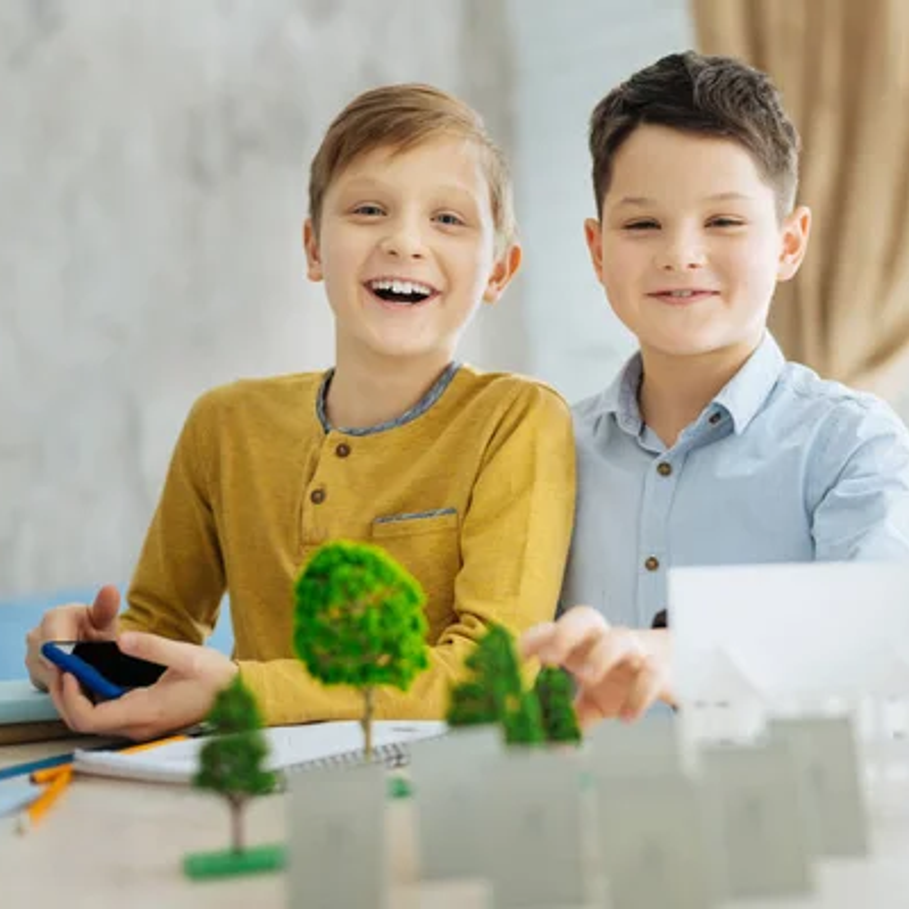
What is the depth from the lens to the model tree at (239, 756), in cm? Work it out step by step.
Edges: (234, 676), (244, 856)
True span across the line of sight: about 8.9 cm
Span in the image = sqrt((244 - 234)^2 + (856 - 676)^2) = 180 px
Focal length: about 1550 px
Distance = focal length * true span / span in the image = 1550 * 8.9 / 180 = 76.6 cm
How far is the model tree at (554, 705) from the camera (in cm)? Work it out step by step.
Edges: (551, 667), (561, 744)
True span across the line of sight: about 4.2 cm
Span in the image = sqrt((561 - 551)^2 + (744 - 667)^2) = 78 px
Distance = focal length * true span / span in the image = 1550 * 4.2 / 78 = 83.5 cm
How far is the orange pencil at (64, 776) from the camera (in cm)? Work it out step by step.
Edges: (17, 832), (182, 735)
True span across the line of sight: about 12.8 cm
Span in the image = sqrt((182 - 17)^2 + (832 - 735)^2) = 191 px
Distance = focal length * true span / span in the image = 1550 * 12.8 / 191 = 103.9 cm
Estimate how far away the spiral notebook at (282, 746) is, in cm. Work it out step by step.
Edges: (74, 768), (442, 735)
True span across the line of sight: about 26.0 cm
Span in the image = sqrt((442 - 74)^2 + (768 - 735)^2) = 369 px
Distance = focal length * true span / span in the image = 1550 * 26.0 / 369 = 109.2 cm
